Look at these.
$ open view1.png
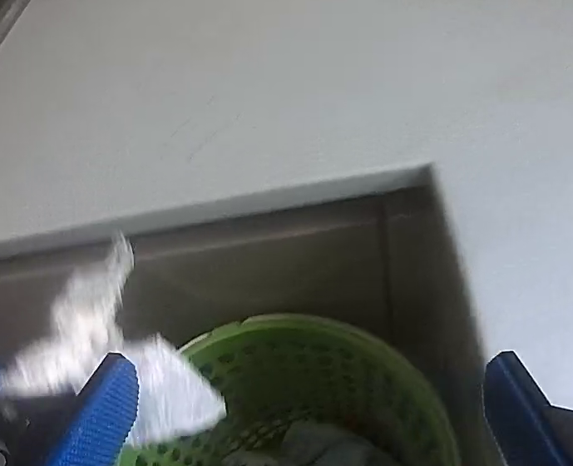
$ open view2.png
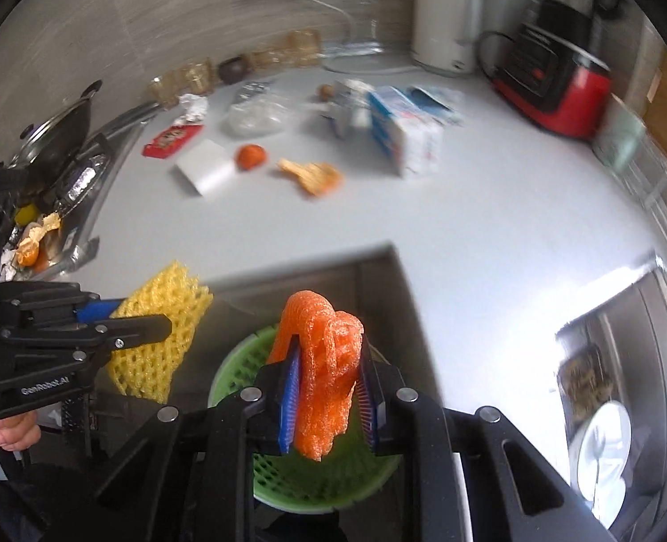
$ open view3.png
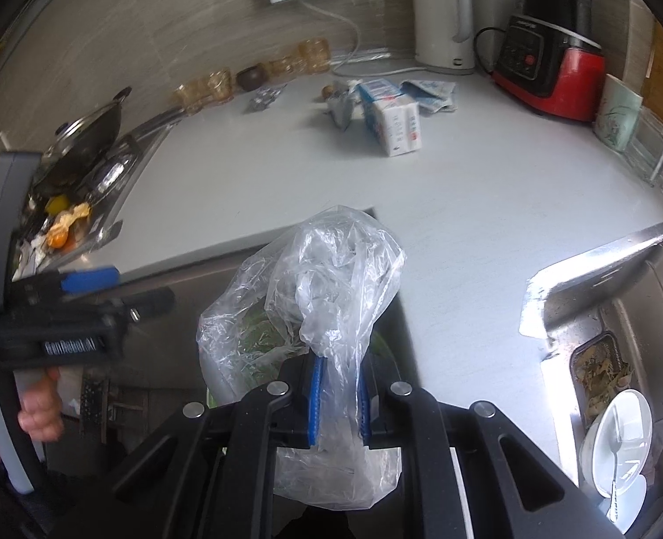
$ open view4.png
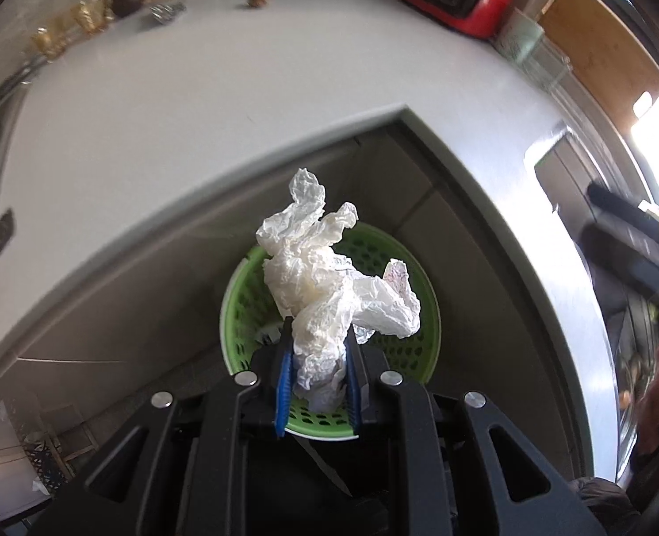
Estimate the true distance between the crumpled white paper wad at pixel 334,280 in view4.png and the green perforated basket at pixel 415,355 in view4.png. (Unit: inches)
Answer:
11.6 inches
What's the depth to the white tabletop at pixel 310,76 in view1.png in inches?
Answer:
13.4 inches
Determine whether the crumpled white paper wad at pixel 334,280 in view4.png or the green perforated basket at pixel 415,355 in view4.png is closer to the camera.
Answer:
The crumpled white paper wad
